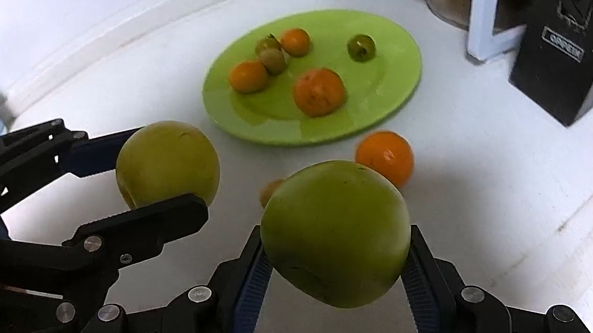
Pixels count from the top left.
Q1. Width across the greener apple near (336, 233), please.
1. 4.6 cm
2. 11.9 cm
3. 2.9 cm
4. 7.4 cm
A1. 1.

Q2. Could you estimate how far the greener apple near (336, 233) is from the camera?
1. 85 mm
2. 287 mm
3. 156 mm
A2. 1.

